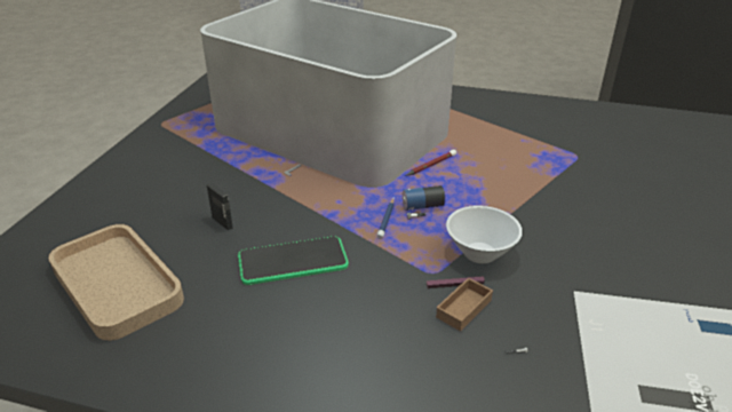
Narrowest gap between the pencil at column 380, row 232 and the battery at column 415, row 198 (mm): 13 mm
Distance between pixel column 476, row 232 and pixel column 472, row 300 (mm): 129 mm
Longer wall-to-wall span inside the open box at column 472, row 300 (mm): 68 mm
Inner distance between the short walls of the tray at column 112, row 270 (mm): 183 mm
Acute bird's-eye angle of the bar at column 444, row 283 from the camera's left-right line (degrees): 7 degrees
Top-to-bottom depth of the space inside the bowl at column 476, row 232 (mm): 43 mm
